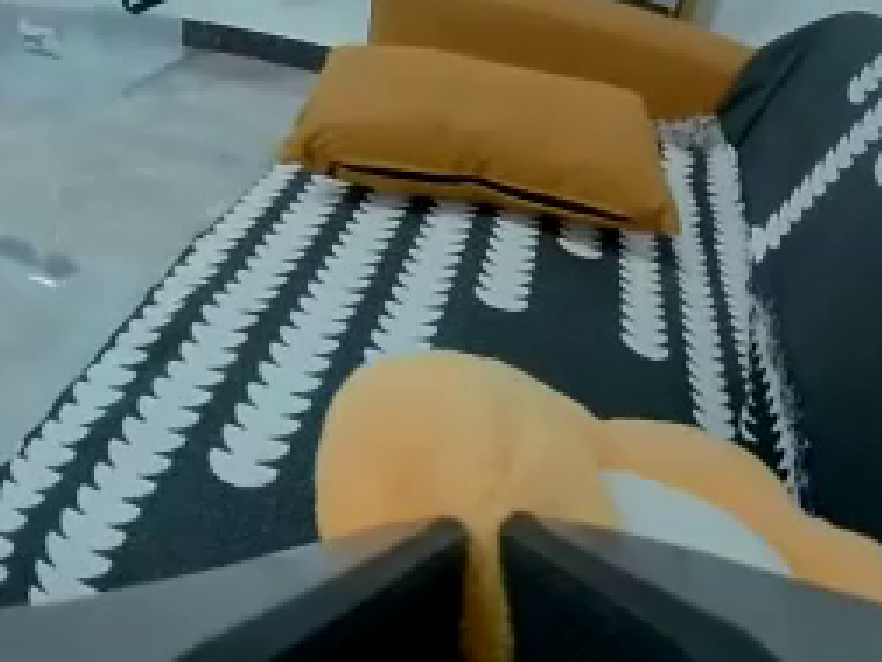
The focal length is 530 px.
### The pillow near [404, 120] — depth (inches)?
17.7 in

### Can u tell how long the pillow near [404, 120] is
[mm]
324 mm

